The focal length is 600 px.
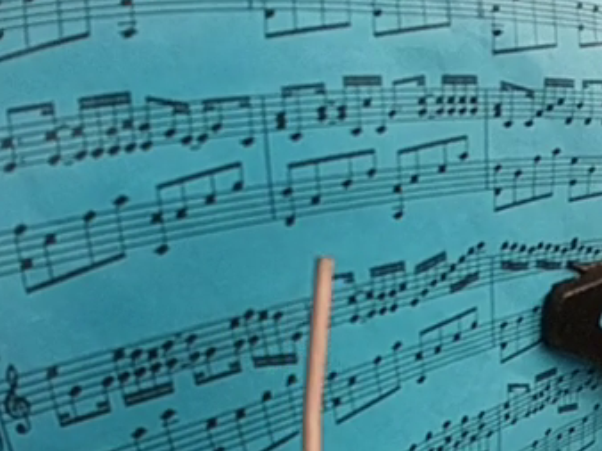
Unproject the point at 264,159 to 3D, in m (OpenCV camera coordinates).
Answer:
(-0.007, -0.012, 0.113)

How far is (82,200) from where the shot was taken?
0.10m

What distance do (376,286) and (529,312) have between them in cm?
4.9

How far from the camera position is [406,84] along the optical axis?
0.12 m

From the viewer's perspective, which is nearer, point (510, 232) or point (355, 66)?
point (355, 66)

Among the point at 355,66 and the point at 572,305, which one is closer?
the point at 355,66

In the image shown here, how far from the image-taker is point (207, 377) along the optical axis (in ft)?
0.35

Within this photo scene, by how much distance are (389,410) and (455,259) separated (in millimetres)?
38

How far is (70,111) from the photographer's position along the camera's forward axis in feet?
0.31

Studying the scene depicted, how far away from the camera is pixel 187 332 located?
4.19 inches

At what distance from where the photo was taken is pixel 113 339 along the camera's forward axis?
0.10 meters

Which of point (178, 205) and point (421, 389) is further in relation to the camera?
point (421, 389)

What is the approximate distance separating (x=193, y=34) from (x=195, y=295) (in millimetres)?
47

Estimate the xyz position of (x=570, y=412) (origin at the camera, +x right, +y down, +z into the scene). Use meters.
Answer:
(0.080, 0.053, 0.158)

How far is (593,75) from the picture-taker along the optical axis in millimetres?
143

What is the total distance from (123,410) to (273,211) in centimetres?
4.6

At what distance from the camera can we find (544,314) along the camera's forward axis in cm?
14.9

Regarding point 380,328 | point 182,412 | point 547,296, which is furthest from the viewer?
point 547,296

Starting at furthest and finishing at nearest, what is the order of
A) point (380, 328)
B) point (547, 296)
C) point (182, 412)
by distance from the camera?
1. point (547, 296)
2. point (380, 328)
3. point (182, 412)

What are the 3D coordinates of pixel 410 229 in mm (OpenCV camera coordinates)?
(24, 1, 129)

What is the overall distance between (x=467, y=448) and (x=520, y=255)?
0.165 feet

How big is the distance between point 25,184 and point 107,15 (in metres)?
0.03

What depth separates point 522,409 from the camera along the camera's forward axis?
14.9 centimetres
